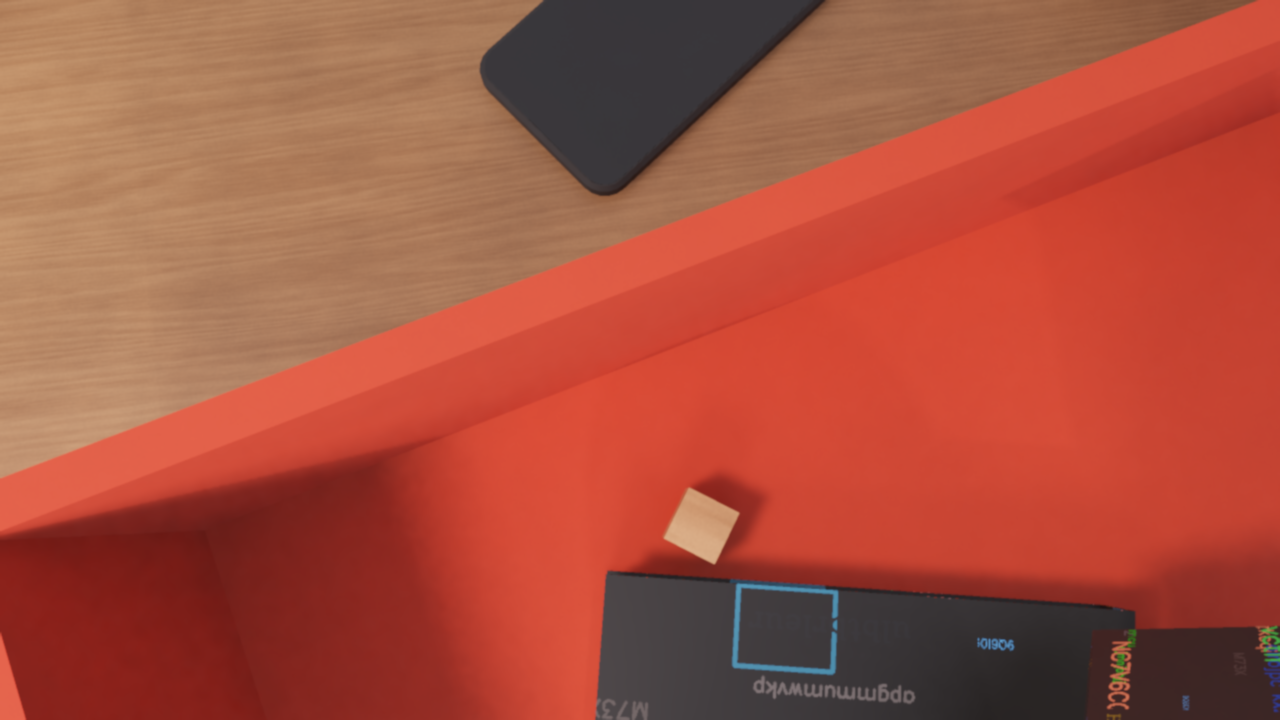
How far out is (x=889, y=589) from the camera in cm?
32.7

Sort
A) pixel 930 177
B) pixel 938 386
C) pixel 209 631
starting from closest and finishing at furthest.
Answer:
1. pixel 930 177
2. pixel 209 631
3. pixel 938 386

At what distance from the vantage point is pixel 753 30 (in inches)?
13.80

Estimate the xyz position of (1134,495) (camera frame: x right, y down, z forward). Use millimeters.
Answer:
(166, 46, 333)

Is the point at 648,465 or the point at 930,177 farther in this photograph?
the point at 648,465

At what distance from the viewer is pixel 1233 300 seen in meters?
0.343

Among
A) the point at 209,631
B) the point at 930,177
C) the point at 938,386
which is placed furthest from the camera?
the point at 938,386

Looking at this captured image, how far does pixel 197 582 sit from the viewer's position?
30.8cm

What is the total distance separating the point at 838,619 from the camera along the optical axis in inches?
12.00

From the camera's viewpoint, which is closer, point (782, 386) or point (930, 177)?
point (930, 177)

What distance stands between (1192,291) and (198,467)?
0.319 m

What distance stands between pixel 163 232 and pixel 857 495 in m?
0.256

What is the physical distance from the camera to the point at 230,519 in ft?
1.069

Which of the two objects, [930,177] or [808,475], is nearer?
[930,177]

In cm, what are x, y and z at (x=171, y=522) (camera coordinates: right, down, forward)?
(-13.6, 4.7, 28.6)

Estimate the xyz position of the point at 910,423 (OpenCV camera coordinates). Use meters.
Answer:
(0.092, 0.022, 0.335)

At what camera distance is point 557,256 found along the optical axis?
34.6 centimetres

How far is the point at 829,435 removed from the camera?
1.097 ft

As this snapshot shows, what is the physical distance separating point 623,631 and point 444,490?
0.077 metres

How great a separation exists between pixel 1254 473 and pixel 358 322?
309 millimetres

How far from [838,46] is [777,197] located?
0.522 feet

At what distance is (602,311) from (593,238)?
0.118 meters

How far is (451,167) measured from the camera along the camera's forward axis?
1.149 feet
